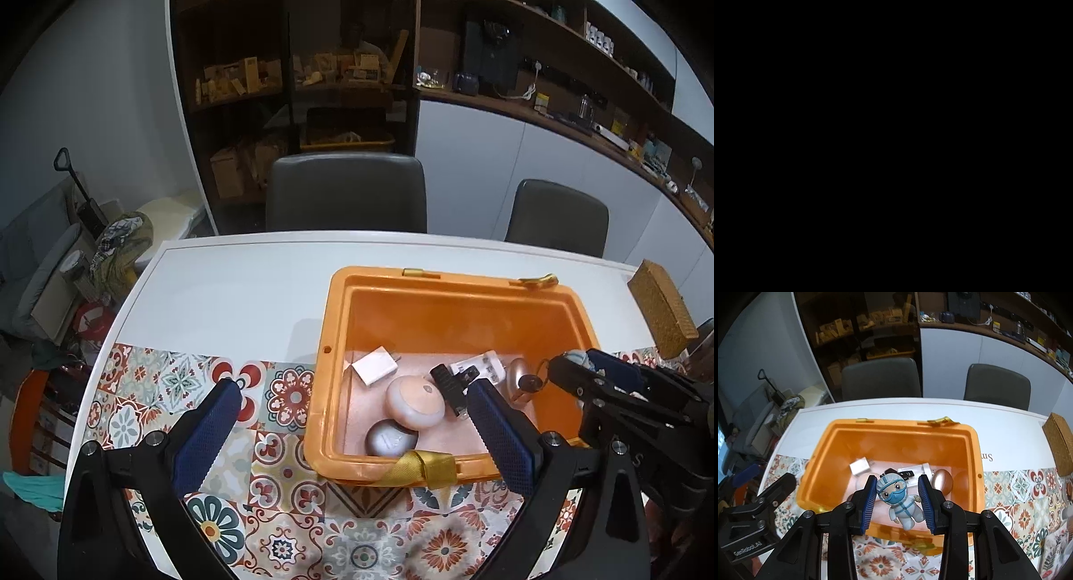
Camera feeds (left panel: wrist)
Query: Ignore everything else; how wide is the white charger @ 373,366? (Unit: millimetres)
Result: 48
